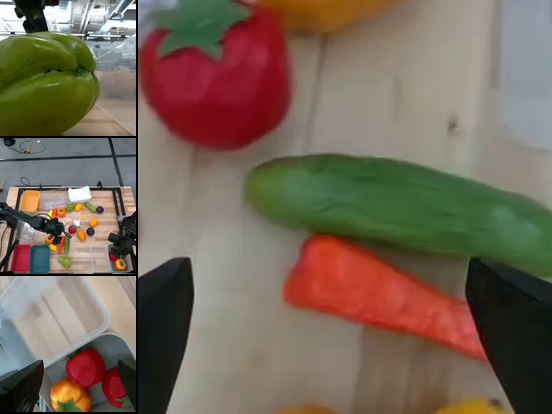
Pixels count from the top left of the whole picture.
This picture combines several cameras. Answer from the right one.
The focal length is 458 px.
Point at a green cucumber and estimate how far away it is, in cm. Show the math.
Pixel: (414, 207)
Opposite edges: (409, 251), (426, 166)
Size in pixels = √((426 - 409)² + (251 - 166)²) = 87 px
Physical size ≈ 4.0 cm
Depth = focal length · physical size / size in pixels = 458 · 4.0 / 87 = 21.1 cm
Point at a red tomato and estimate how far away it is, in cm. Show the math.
Pixel: (217, 64)
Opposite edges: (139, 72), (285, 54)
Size in pixels = √((285 - 139)² + (72 - 54)²) = 147 px
Physical size ≈ 6.2 cm
Depth = focal length · physical size / size in pixels = 458 · 6.2 / 147 = 19.3 cm
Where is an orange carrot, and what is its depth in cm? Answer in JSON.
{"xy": [382, 295], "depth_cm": 20.4}
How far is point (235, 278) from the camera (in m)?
0.228
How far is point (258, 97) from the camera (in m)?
0.188
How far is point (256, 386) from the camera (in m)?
0.220
